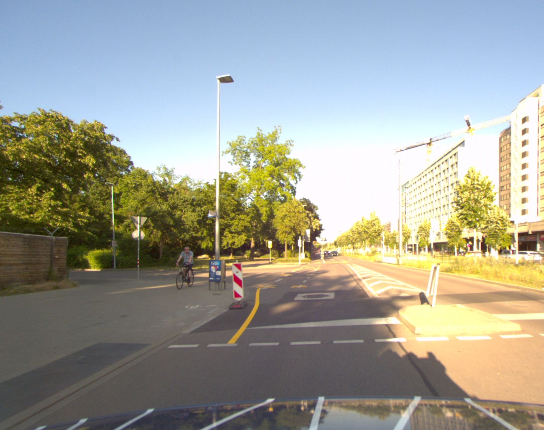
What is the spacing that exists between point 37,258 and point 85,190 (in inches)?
198

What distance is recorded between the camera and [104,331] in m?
6.61

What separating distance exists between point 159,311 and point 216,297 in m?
2.45

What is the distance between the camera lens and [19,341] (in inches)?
239

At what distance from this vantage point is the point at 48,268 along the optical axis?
43.8ft

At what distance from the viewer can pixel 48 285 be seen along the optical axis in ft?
43.0

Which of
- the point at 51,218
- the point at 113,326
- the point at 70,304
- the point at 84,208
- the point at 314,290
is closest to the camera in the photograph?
the point at 113,326

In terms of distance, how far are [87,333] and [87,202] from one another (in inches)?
1688

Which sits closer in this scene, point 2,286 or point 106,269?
point 2,286

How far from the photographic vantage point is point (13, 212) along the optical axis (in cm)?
1409

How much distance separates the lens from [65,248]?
46.7 ft

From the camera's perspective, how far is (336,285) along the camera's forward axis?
514 inches

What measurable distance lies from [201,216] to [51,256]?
2049 cm

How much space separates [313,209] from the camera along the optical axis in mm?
57489

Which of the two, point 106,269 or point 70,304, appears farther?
point 106,269

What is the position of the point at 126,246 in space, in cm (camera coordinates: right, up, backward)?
(-1430, -351, -3215)

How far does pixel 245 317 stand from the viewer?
7.38 meters

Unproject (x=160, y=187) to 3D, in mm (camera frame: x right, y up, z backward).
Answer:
(-10897, 2585, -32588)

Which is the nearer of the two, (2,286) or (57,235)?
(2,286)

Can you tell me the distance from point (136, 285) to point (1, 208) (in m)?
5.78

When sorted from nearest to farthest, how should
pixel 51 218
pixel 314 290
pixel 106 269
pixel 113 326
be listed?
pixel 113 326 < pixel 314 290 < pixel 51 218 < pixel 106 269

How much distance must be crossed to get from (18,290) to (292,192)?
41.2m

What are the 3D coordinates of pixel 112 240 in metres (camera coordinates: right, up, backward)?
(-19.40, -3.57, -40.21)
